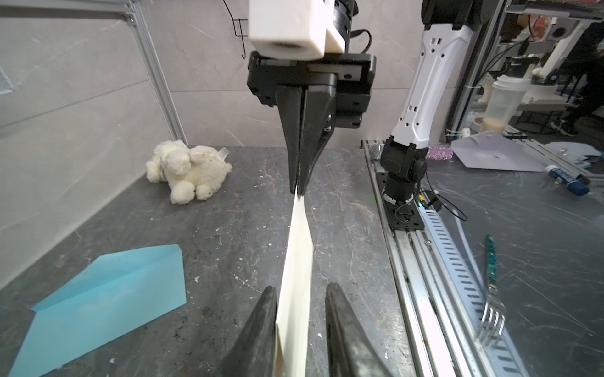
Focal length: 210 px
[request] Which is closest to the camera between the light blue envelope @ (104, 297) and the point at (170, 338)?
[reply] Looking at the light blue envelope @ (104, 297) and the point at (170, 338), the camera sits closer to the point at (170, 338).
[request] Less than 300 millimetres between the lens and the point at (212, 243)? Yes or no?
[reply] No
[request] Which has the larger distance to the camera, the point at (244, 291) or the point at (295, 96)?
[reply] Ranking the point at (244, 291) and the point at (295, 96) by depth, the farther comes out as the point at (244, 291).
